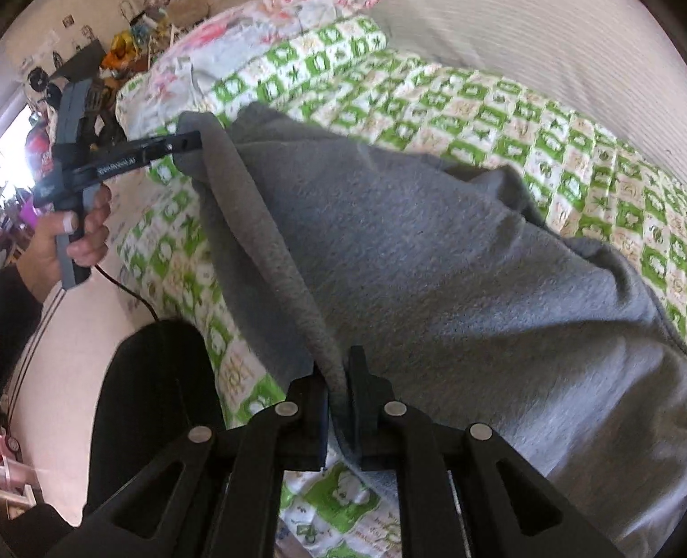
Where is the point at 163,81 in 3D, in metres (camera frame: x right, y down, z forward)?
(-0.223, -0.252, 0.228)

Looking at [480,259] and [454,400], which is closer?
[454,400]

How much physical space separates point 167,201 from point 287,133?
0.183 m

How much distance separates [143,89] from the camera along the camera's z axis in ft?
0.753

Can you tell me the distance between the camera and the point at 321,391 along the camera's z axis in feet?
0.286

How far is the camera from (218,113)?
299mm

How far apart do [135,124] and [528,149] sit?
0.460 metres

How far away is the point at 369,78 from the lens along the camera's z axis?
335 millimetres

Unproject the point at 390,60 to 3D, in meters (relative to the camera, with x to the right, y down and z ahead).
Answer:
(0.079, -0.352, 0.341)

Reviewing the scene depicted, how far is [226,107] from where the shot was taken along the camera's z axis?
0.299 meters

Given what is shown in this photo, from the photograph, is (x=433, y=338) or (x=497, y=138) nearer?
(x=433, y=338)

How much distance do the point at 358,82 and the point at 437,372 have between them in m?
0.401

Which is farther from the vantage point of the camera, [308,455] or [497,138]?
[497,138]

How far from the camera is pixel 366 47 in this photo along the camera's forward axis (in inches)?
14.17

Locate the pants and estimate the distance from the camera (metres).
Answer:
[451,268], 0.140 metres

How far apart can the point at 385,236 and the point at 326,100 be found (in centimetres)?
29.8

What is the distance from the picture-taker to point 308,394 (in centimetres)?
8.5

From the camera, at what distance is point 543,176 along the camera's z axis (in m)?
0.210
